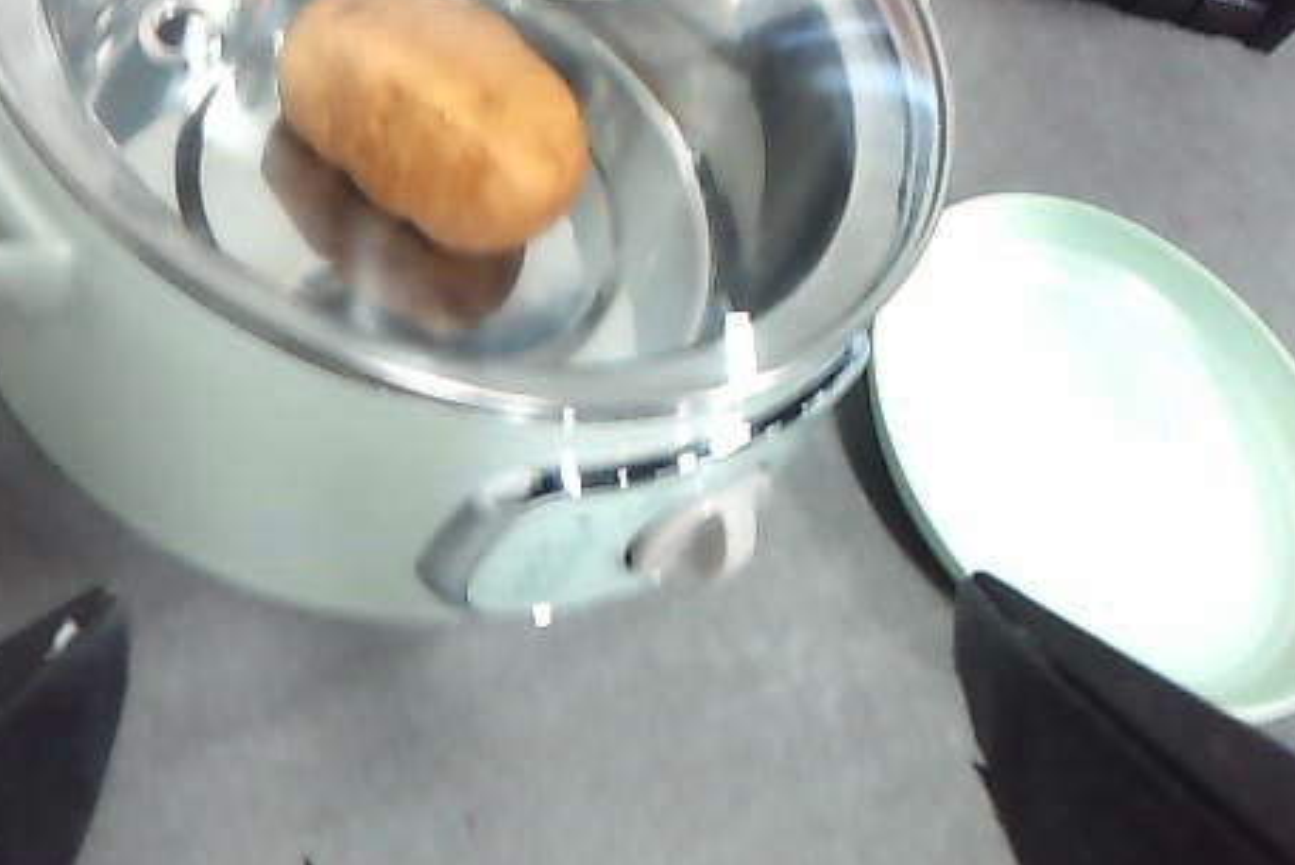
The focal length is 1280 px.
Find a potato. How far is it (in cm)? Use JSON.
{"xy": [415, 86], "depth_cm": 34.0}
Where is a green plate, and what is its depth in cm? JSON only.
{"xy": [1100, 432], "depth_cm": 49.6}
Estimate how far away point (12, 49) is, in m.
0.261
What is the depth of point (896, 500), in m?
0.447
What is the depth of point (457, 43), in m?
0.350
